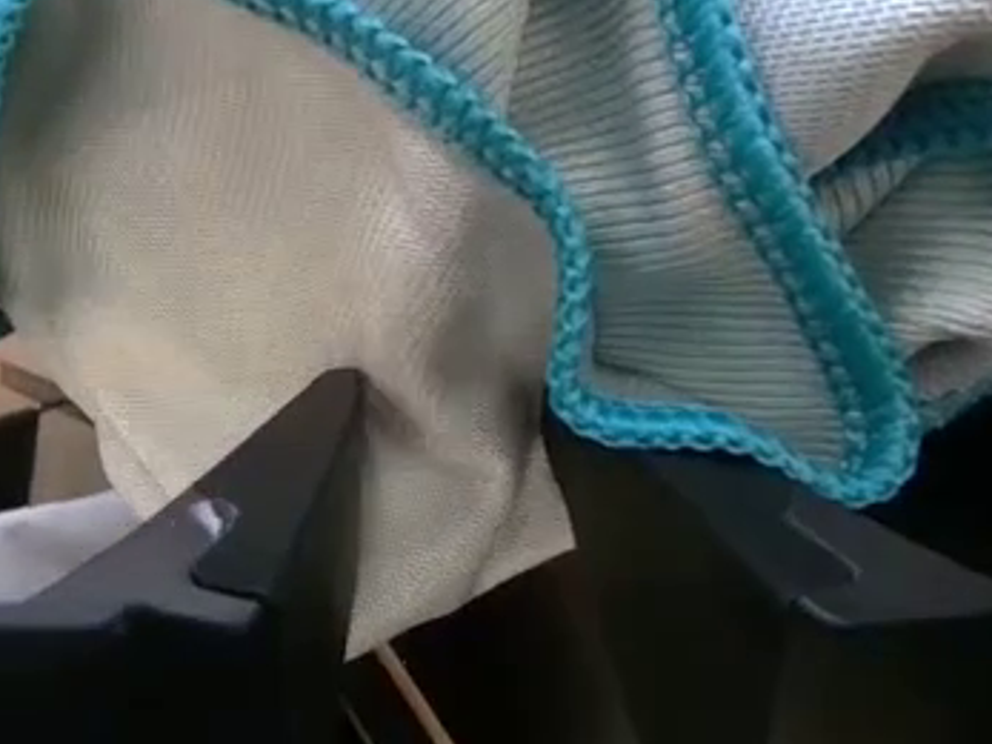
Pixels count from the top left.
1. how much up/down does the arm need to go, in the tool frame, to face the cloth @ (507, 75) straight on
Up: 4.1 cm
